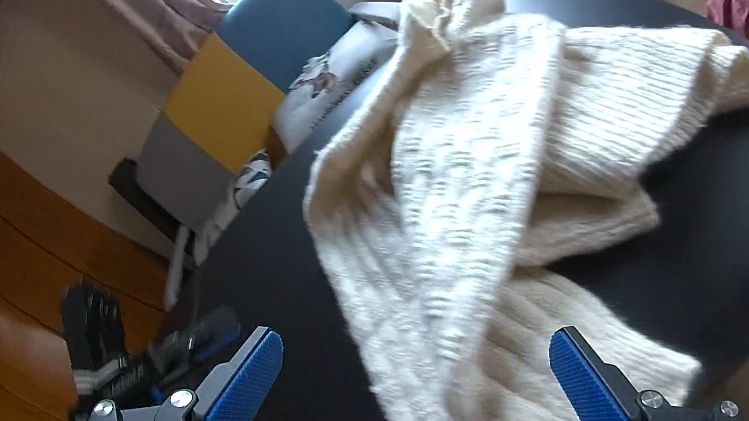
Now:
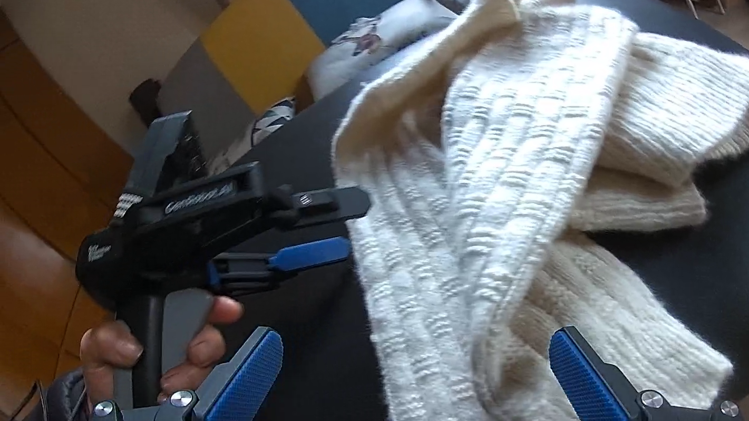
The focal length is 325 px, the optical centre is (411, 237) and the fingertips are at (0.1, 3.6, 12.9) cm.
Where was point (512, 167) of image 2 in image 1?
[455, 226]
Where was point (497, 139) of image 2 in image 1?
[441, 195]
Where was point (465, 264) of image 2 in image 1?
[430, 324]
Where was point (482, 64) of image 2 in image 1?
[420, 108]
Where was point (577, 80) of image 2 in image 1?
[509, 111]
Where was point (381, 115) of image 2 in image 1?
[340, 177]
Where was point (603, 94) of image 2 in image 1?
[535, 124]
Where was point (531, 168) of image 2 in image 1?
[471, 224]
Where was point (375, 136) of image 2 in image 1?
[341, 195]
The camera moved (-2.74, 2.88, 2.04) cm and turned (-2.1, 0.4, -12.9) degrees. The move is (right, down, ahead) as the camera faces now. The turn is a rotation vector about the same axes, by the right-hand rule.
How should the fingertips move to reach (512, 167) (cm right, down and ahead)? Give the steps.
In image 1: (455, 226)
Lens distortion: small
Without the rotation = (455, 226) rotated by (2.1, -0.4, 12.9) degrees = (455, 224)
Disparity in x = 455 - 512 = -57 px
Pixels from centre = 455 - 411 = 44 px
Depth = (focal length * move right - pixels from centre * move ahead) / disparity = (325 * (-2.74) - 44 * 2.04) / (-57) = (-890.5 - 89.76) / (-57) = -980.26 / (-57) = 17.2 cm
Right of the camera ~ 5.6 cm
Down from the camera ~ -3.9 cm
Offset = (right, down, depth) - fingertips = (5.6, -3.9, 17.2) - (0.1, 3.6, 12.9) = (5.5, -7.5, 4.3) cm
Would closing now pinch that exact spot? no
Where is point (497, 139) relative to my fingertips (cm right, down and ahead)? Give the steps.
In image 1: (441, 195)
Lens distortion: too large to triangulate
Depth ~ 18.2 cm
Right of the camera ~ 5.1 cm
Down from the camera ~ -5.8 cm
Offset = (right, down, depth) - fingertips = (5.1, -5.8, 18.2) - (0.1, 3.6, 12.9) = (5.0, -9.4, 5.3) cm
Would closing now pinch that exact spot? no
